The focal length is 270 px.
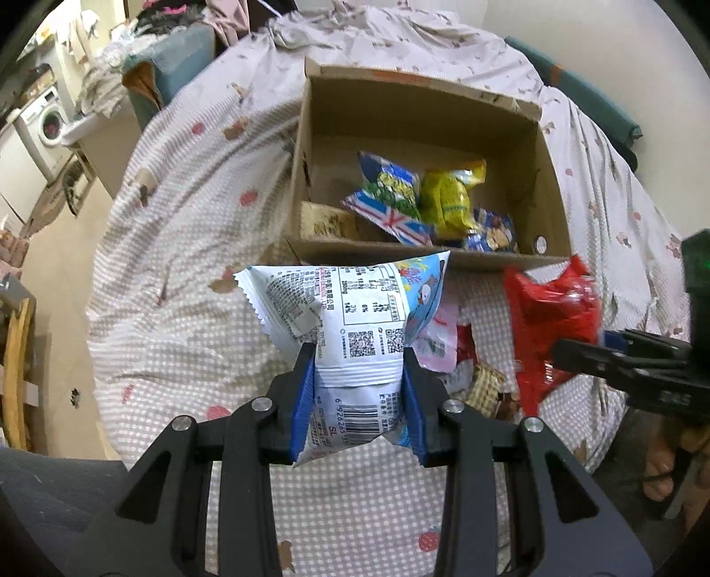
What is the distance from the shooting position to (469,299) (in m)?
0.27

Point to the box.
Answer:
(306, 187)

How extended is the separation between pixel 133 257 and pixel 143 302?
0.07 meters

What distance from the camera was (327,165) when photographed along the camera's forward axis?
0.31 metres

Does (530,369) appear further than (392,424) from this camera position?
Yes

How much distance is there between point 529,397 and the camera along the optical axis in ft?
0.55

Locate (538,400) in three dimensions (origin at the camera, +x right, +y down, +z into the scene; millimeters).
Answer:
(136, 87, 159)

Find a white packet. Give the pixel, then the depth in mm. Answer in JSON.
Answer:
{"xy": [355, 311], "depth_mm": 103}

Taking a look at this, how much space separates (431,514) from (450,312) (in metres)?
0.19

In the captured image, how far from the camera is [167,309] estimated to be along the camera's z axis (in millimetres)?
238

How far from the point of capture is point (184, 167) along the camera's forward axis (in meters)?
0.31

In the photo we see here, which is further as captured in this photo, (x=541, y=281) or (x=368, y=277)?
(x=541, y=281)

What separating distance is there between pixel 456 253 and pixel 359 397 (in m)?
0.16

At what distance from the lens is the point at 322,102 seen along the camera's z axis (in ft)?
0.83

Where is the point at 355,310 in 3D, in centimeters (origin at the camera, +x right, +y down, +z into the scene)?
(-0.1, 1.0, 10.3)

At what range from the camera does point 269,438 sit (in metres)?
0.06

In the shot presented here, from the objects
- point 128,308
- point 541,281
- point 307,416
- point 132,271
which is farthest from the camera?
point 541,281

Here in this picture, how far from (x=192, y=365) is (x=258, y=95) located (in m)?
0.52

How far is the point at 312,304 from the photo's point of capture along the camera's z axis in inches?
4.29
